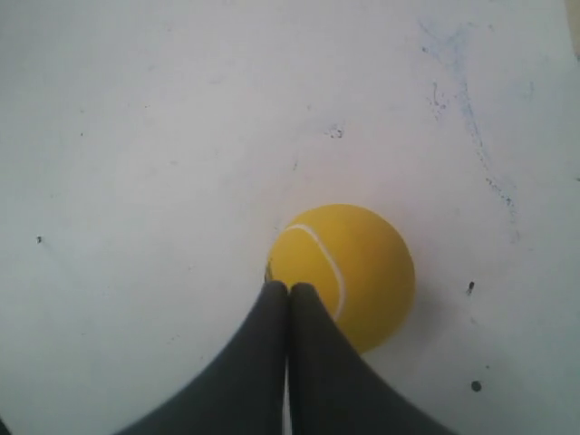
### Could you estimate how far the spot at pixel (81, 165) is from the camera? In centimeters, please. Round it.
Looks like 24 cm.

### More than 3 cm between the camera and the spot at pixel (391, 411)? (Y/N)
Y

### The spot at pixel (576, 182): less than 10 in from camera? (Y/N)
Y

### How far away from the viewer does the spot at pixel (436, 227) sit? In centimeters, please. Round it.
I'd estimate 21 cm.

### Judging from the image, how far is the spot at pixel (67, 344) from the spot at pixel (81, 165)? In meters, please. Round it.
Around 0.09 m.

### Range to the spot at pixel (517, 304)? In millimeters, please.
Approximately 197 mm.

